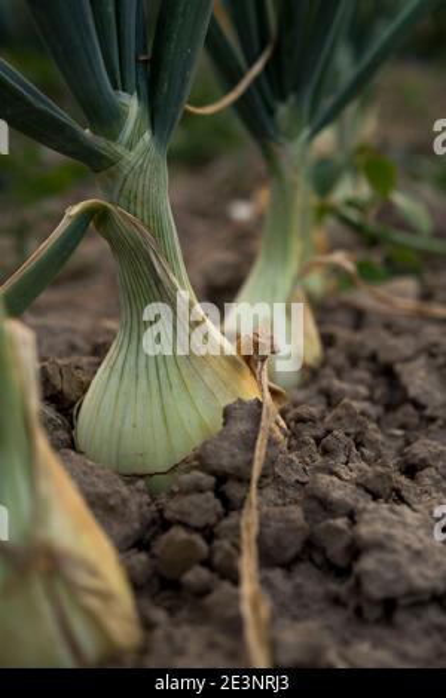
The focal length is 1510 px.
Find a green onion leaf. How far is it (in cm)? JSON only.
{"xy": [234, 77], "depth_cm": 88.5}
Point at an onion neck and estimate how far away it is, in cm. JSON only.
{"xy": [281, 230], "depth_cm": 93.7}
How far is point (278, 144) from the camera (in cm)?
92.6
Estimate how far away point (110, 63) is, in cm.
71.3
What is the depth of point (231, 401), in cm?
71.2
